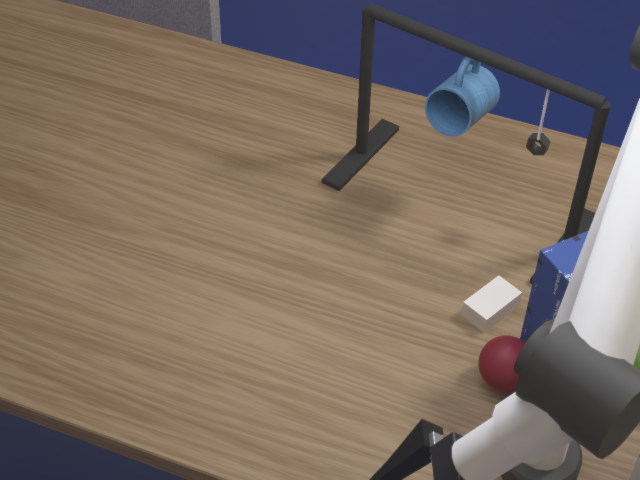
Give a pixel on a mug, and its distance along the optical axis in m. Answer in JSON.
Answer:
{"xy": [472, 91], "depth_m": 1.421}

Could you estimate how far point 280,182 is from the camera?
63.06 inches

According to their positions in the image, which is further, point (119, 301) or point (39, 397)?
point (119, 301)

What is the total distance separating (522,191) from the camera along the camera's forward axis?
5.238 ft

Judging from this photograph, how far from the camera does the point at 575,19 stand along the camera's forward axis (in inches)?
133.04

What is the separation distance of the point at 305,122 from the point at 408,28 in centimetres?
31.1

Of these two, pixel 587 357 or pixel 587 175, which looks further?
pixel 587 175

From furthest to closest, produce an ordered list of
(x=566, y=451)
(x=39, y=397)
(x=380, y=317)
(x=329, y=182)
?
(x=329, y=182), (x=380, y=317), (x=39, y=397), (x=566, y=451)

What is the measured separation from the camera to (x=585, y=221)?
1540 mm

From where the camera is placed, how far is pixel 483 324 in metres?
1.410

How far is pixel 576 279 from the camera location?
1.068 m

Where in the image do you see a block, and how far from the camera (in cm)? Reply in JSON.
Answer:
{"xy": [491, 304], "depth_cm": 141.7}

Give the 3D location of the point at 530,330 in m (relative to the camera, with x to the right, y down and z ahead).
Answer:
(0.248, 0.107, 1.335)

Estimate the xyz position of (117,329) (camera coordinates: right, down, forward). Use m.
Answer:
(-0.253, 0.112, 1.414)

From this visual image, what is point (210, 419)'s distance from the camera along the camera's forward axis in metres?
1.323

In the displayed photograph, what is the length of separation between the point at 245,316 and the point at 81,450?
1026 mm

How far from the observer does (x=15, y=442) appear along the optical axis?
7.641 ft

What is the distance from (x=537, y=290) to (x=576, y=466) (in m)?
0.199

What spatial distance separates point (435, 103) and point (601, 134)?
221 mm
